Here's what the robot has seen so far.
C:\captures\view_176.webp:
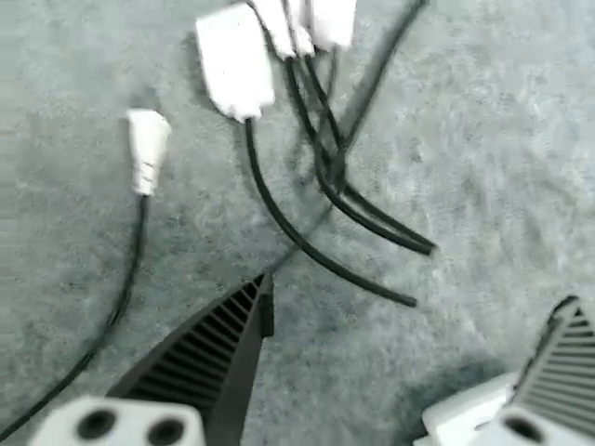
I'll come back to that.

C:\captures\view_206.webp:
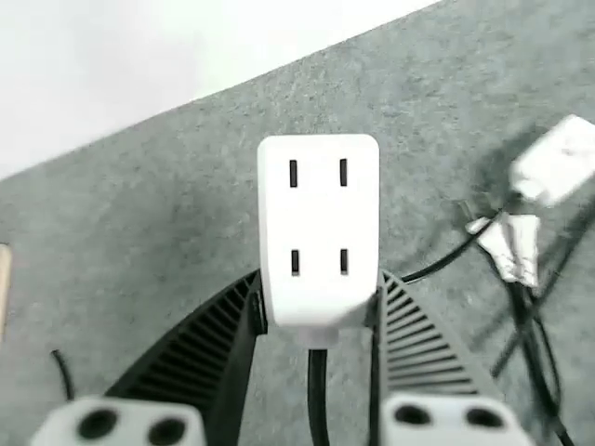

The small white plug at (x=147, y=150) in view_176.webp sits 19.7 centimeters from the camera.
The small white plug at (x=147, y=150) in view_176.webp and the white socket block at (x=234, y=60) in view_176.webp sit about 5.9 centimeters from each other.
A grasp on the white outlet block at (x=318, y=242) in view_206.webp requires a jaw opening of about 3.2 centimeters.
